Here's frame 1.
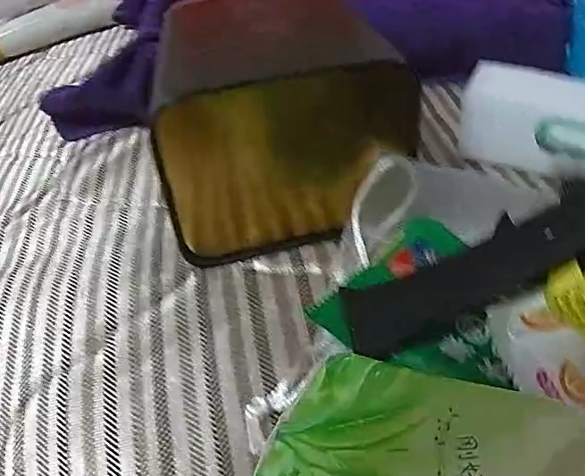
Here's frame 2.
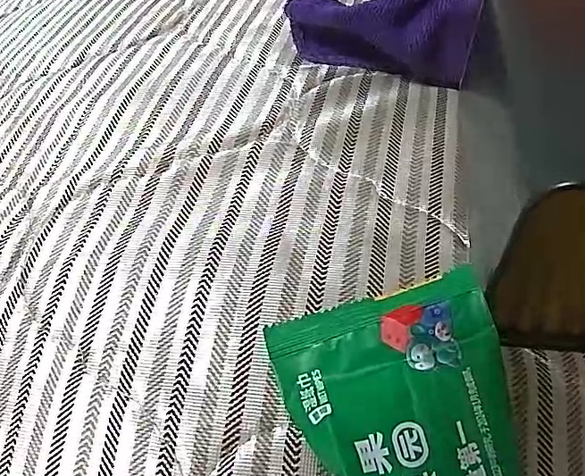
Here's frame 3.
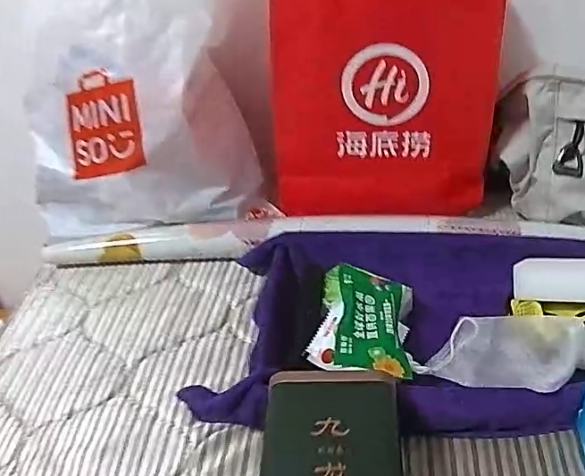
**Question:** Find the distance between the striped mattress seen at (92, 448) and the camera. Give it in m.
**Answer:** 0.373

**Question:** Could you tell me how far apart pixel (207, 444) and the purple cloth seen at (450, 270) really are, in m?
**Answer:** 0.276

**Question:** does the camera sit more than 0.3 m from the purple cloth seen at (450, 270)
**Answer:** yes

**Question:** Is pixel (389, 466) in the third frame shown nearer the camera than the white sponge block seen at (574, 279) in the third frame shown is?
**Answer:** yes

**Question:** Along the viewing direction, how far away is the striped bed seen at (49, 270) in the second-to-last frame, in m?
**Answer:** 0.167

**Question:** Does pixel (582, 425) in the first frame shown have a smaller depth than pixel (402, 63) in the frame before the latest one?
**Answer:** yes

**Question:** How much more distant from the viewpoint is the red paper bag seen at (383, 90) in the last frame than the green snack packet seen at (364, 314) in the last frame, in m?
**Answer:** 0.128

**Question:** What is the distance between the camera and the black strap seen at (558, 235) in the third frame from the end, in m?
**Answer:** 0.128

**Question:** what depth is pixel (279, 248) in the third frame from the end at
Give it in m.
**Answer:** 0.187

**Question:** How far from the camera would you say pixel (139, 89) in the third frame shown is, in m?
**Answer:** 0.497

